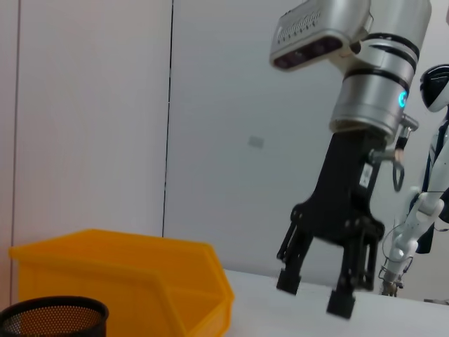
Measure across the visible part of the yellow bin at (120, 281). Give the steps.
Physical size ≈ 23.4 cm
Edge pixels: (17, 283), (229, 283)
Size in pixels = 229 - 17 = 212 px
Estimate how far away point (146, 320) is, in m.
0.407
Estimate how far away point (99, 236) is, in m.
0.558
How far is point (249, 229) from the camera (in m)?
0.848
